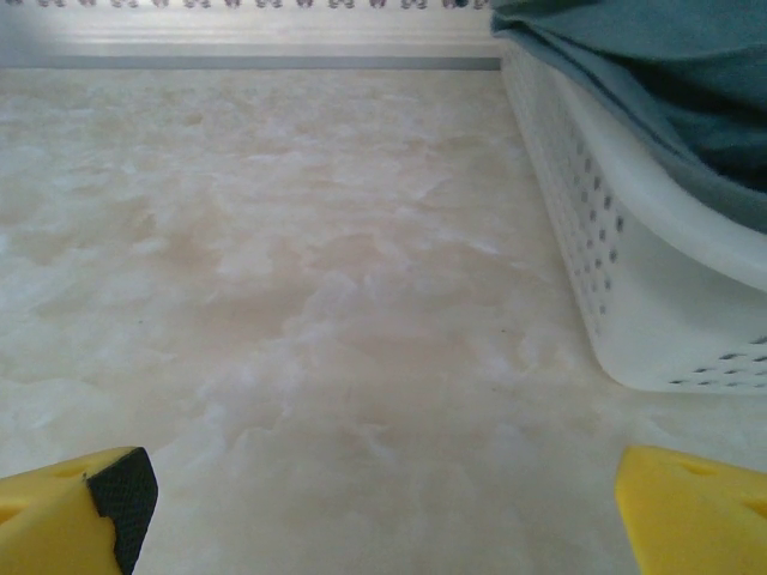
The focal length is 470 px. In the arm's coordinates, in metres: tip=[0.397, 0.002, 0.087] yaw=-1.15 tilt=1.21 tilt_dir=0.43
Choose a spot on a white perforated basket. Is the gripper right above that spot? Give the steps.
White perforated basket: pixel (623, 276)
Spot straight below the gripper: (386, 569)
Offset right in the picture ~ 0.075 m
Offset up in the picture ~ 0.067 m
Picture right, in the arm's axes = (cos(yaw), sin(yaw)) = (cos(-1.15), sin(-1.15)) = (0.408, -0.913)
Picture up, in the arm's axes = (-sin(yaw), cos(yaw)) = (0.913, 0.408)
Move = offset right * picture right + offset up * picture up = 0.075 * (0.408, -0.913) + 0.067 * (0.913, 0.408) = (0.092, -0.041) m
Target = tip + move = (0.397, 0.002) + (0.092, -0.041) = (0.489, -0.039) m
Distance to move = sqrt(0.092**2 + (-0.041)**2) = 0.101 m
Lined up (within 0.02 m)? 0.101 >= 0.02, so no
